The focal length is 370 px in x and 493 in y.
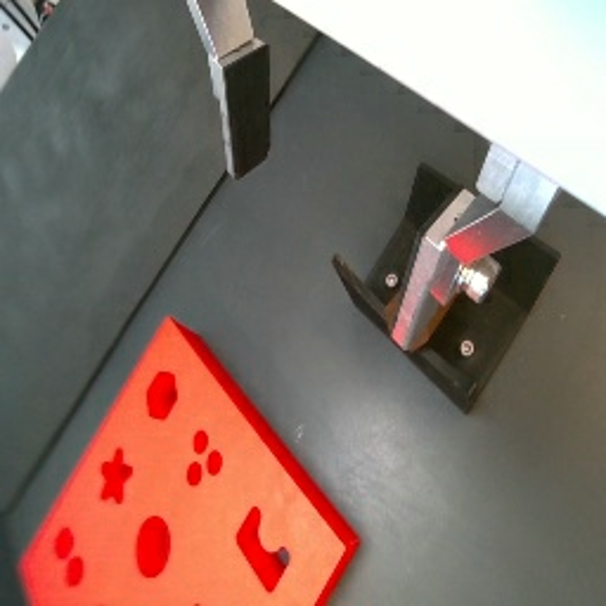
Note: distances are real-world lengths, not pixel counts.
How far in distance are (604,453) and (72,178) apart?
0.514 meters

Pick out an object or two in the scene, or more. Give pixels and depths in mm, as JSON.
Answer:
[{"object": "fixture", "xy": [379, 282], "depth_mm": 337}, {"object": "board", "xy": [169, 486], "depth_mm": 316}]

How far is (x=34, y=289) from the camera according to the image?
1.350 ft

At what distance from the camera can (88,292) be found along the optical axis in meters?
0.427

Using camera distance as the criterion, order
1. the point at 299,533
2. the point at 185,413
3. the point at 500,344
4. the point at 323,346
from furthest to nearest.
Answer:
the point at 323,346, the point at 185,413, the point at 500,344, the point at 299,533

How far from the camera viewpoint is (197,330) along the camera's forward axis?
40.9cm

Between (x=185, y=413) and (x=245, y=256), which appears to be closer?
(x=185, y=413)

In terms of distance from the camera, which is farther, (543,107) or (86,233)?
(86,233)

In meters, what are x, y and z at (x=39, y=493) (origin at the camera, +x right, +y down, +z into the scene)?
(-0.305, 0.167, 0.436)

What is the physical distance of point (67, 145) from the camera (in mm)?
398

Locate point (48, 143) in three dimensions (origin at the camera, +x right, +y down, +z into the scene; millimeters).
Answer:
(-265, -130, 393)

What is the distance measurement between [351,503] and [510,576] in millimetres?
116

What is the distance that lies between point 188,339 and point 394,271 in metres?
0.200

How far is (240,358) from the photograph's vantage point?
379mm

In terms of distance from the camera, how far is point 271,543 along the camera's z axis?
272 millimetres

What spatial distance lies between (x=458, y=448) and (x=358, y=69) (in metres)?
0.316

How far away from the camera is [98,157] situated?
40.7cm

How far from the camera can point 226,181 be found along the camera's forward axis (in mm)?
448
